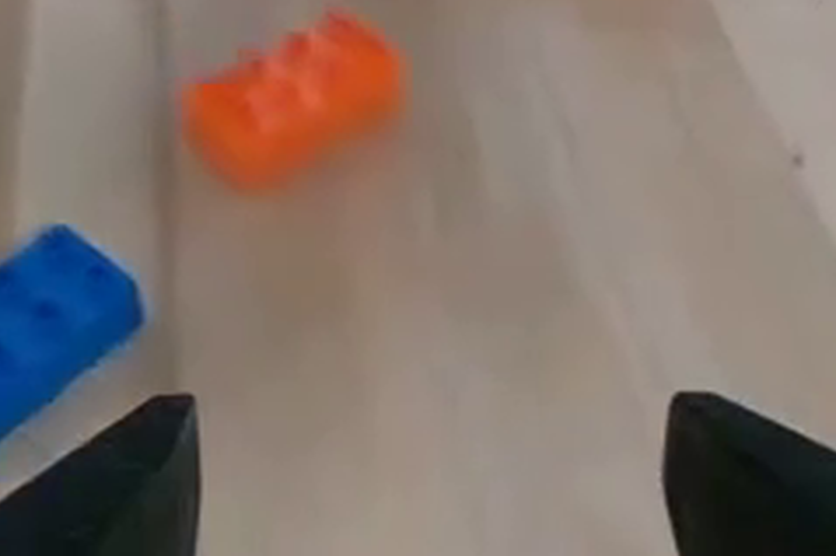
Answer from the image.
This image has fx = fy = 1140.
[request] Sweeping your eyes right to left across the picture, which one do you see second, the orange block seen at <302, 96> or the blue block seen at <1, 347>? Return JSON.
[reply] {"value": "the blue block"}
[request] Which direction should the orange block seen at <302, 96> be nudged, left or right, to bring it sideways toward the blue block seen at <1, 347> in the picture? Return JSON.
[reply] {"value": "left"}
[request] A graduated filter darkens the photo progressively toward its bottom edge. Which of the blue block seen at <1, 347> or the orange block seen at <302, 96> gets darkened more? Return JSON.
[reply] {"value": "the blue block"}
